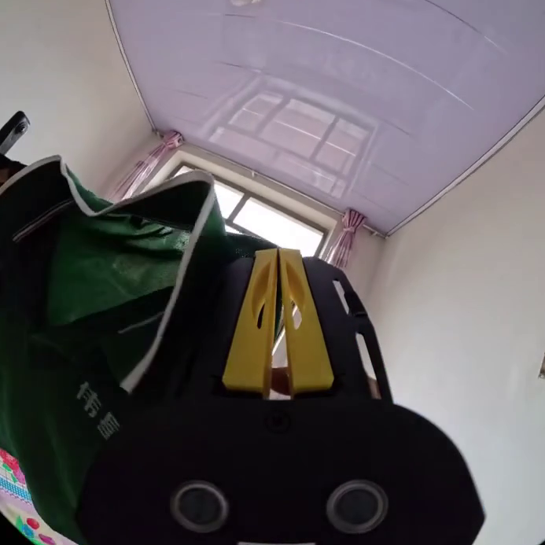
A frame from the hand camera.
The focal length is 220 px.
Estimate depth: the surface at (267, 200).
Approx. 3.25 metres.
camera to the surface at (281, 222) distance pls
Approx. 3.23 metres.
How far back from the lens is the surface at (186, 149)?
Approx. 3.24 metres.
Now find how far the surface at (281, 222) is from the surface at (234, 166).
Approx. 1.17 metres.
So how far away from us is the surface at (356, 264) in this picture?
Approx. 2.94 metres.
Tell me the distance from the viewpoint to the surface at (234, 166).
Approx. 3.20 metres.
